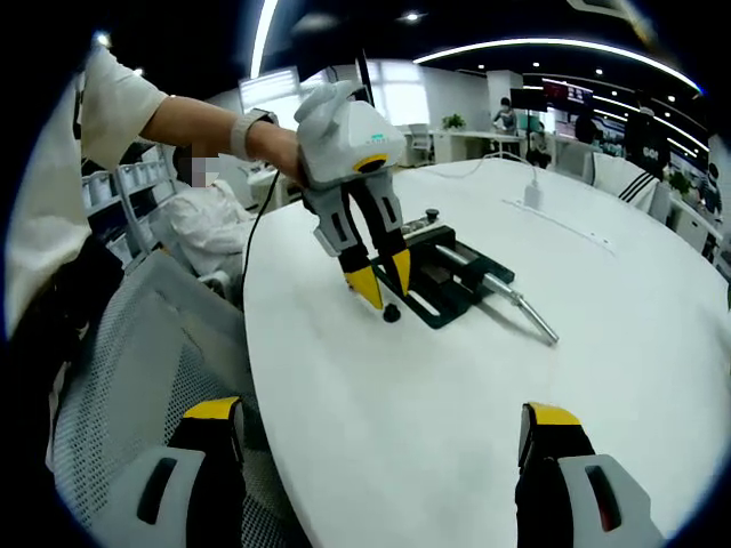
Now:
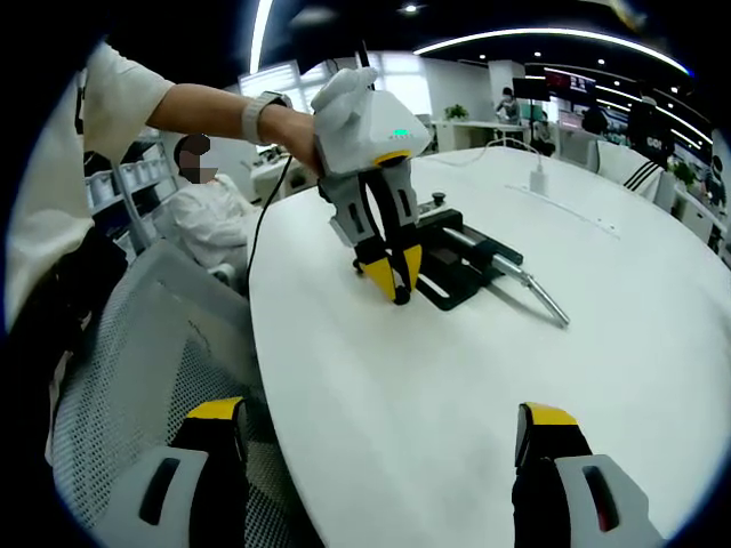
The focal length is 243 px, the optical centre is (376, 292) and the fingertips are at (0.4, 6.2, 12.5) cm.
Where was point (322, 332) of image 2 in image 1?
[314, 344]
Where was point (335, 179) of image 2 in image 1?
[318, 190]
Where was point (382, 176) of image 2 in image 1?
[365, 185]
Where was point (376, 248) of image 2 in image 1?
[359, 257]
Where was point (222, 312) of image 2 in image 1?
[217, 323]
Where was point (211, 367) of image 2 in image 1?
[206, 376]
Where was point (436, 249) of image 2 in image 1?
[428, 266]
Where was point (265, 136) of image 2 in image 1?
[252, 151]
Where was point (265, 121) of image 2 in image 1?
[253, 137]
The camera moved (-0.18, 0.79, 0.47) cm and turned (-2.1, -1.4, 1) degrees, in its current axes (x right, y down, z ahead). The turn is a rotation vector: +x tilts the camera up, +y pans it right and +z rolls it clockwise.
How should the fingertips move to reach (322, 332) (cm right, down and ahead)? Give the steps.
Match in image 1: (314, 344)
Lens distortion: small
Corrected for the turn = (314, 344) rotated by (2.1, 1.4, -1) degrees = (322, 335)
Disparity in y = 335 − 332 = 3 px, too small to triangulate
Estimated depth ≈ 23.2 cm
Right of the camera ≈ -5.3 cm
Down from the camera ≈ 4.0 cm
From the fingertips = (right, down, depth) − fingertips = (-5.3, 4.0, 23.2) − (0.4, 6.2, 12.5) = (-5.7, -2.2, 10.7) cm
Would the fingertips close on that exact spot? no
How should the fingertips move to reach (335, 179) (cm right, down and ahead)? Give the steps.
Match in image 1: (318, 190)
Lens distortion: too large to triangulate
Estimated depth ≈ 18.2 cm
Right of the camera ≈ -3.4 cm
Down from the camera ≈ -9.2 cm
From the fingertips = (right, down, depth) − fingertips = (-3.4, -9.2, 18.2) − (0.4, 6.2, 12.5) = (-3.8, -15.4, 5.7) cm
Would the fingertips close on that exact spot? no
